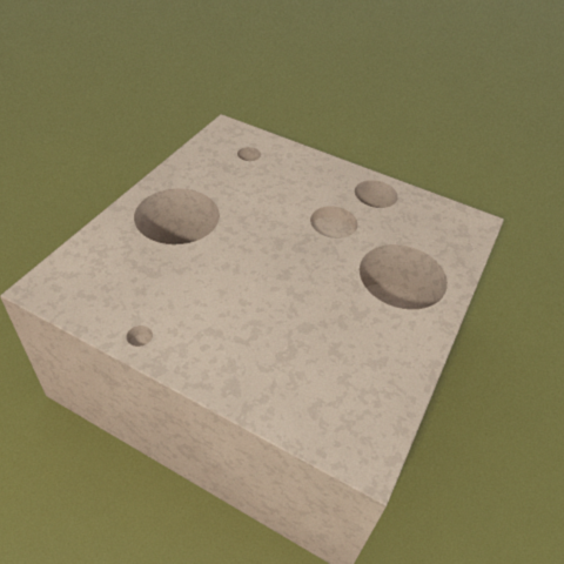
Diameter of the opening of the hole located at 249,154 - 0.013 metres
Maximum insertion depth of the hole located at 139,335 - 0.006 metres
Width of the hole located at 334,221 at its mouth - 0.024 metres
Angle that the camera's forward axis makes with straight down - 42°
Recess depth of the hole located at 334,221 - 0.007 metres
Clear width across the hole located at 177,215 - 0.041 metres
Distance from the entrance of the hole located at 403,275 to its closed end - 0.028 metres
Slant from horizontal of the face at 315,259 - 0°
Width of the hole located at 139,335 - 0.010 metres
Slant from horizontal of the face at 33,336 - 90°
